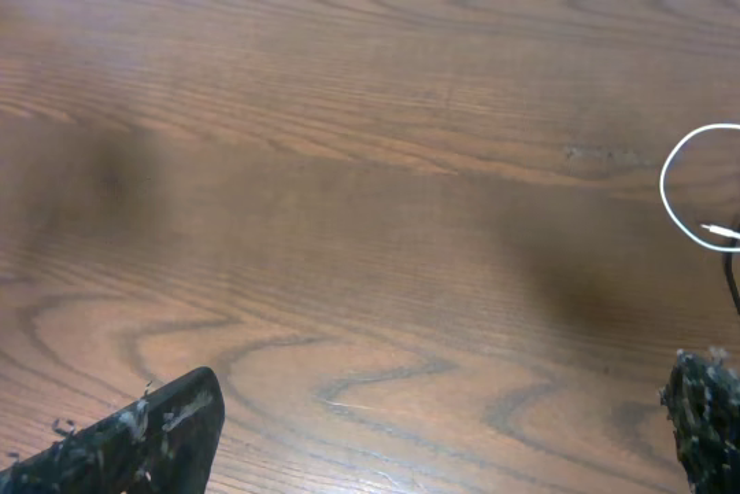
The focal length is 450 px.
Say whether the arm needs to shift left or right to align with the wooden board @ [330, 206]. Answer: left
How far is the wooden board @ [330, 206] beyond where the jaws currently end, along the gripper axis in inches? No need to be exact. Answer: approximately 13in
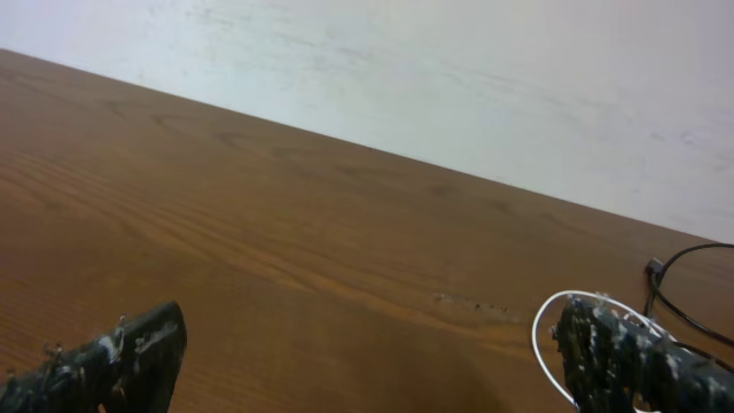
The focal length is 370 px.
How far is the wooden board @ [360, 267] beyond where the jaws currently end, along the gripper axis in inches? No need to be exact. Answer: approximately 9in
